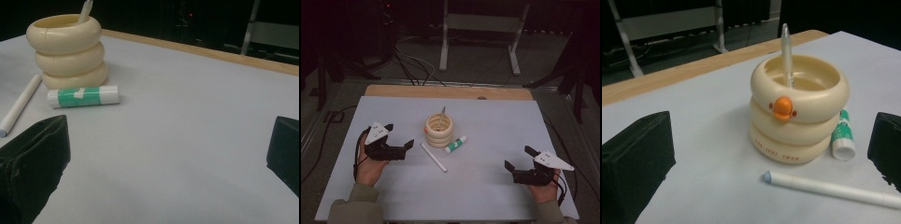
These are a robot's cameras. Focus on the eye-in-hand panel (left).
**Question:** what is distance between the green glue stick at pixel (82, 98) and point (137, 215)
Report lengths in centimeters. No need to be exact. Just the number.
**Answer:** 17

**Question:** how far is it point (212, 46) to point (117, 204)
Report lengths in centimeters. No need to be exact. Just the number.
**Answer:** 192

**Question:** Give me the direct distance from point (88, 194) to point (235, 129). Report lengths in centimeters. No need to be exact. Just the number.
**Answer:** 18

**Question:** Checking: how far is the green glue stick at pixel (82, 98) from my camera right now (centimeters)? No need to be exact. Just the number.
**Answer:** 28

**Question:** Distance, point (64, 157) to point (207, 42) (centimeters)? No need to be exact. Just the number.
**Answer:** 202

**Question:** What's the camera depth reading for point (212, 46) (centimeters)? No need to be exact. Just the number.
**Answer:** 186

